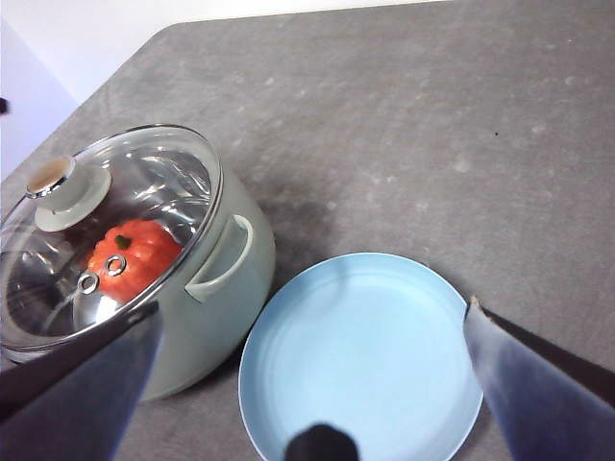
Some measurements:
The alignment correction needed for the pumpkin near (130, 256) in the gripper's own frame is 163 millimeters to the left and 90 millimeters down.
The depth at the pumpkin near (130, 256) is 385 millimeters.
